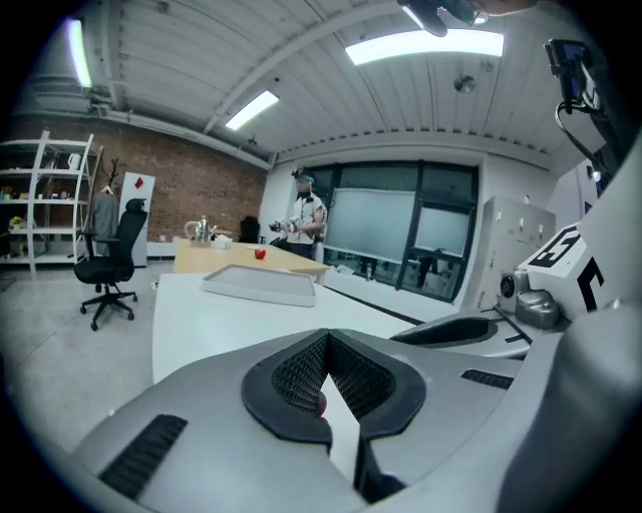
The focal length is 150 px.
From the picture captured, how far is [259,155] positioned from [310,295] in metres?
4.232

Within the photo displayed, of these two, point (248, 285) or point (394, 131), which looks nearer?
point (248, 285)

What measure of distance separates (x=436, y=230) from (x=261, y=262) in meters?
2.432

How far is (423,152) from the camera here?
1831 millimetres

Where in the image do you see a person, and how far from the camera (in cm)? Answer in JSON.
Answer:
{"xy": [306, 215], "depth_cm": 161.2}

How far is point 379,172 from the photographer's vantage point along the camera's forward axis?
2559 mm

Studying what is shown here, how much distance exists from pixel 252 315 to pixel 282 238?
2.569 meters

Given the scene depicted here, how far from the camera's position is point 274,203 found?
3.484 metres

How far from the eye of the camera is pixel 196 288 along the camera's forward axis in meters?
0.382

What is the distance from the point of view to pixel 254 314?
0.350 metres

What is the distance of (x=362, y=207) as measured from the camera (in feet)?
8.888

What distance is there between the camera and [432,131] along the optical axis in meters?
1.586

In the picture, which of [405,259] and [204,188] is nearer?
[405,259]

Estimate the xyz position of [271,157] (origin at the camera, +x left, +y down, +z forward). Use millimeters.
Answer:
(1393, -2433, 3336)

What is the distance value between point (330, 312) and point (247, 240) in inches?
140.73

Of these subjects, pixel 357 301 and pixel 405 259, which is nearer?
pixel 405 259

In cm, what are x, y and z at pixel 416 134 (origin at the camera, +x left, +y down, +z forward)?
(-135.3, -179.7, 173.1)

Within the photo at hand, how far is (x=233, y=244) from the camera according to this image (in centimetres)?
129.2
